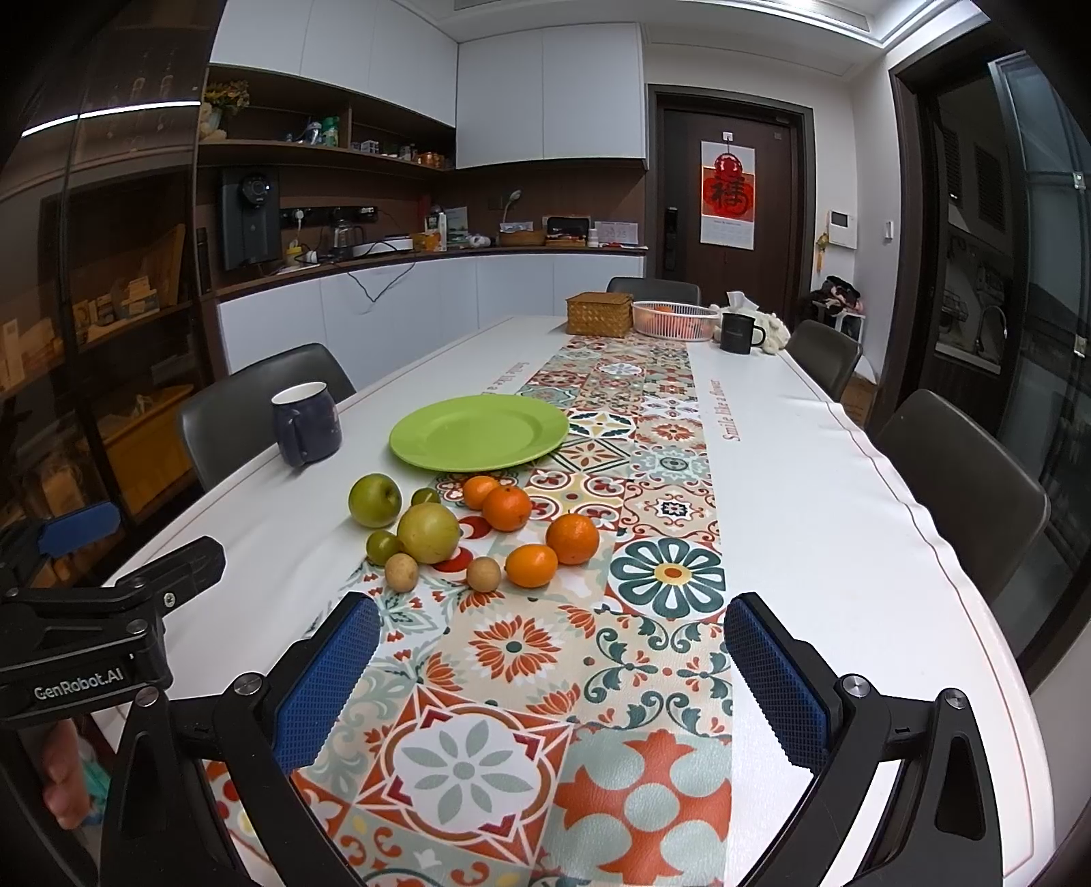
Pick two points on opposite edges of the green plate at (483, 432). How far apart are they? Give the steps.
True size ~ 21.7 cm
Edge pixels: (390, 445), (567, 421)
Size in the image = sqrt((567 - 390)**2 + (445 - 421)**2) = 179 px
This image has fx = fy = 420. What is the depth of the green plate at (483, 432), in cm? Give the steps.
Depth = focal length * true size / size in the image = 420 * 21.7 / 179 = 50.9 cm
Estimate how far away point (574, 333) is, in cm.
108.7
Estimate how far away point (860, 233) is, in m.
1.59
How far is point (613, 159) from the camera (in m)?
1.66
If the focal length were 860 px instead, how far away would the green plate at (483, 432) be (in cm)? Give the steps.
Depth = focal length * true size / size in the image = 860 * 21.7 / 179 = 104.3 cm
